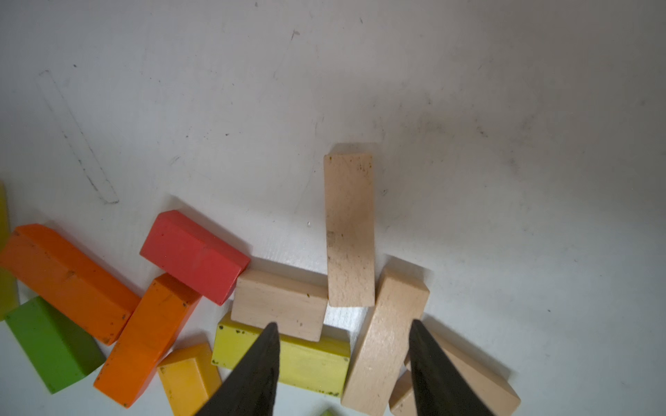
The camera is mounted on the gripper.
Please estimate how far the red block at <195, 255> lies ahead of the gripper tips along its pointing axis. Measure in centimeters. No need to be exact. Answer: 5 centimeters
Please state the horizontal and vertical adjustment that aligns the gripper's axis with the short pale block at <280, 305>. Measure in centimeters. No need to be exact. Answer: left 4 centimeters, then down 4 centimeters
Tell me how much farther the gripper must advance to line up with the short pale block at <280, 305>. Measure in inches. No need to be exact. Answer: 2 inches
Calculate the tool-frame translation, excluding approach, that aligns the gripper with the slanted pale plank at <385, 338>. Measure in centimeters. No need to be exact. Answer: right 3 centimeters, then down 6 centimeters
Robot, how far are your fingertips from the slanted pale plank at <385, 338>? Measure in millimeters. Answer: 79 millimeters
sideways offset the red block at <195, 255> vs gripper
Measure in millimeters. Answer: left 90 millimeters
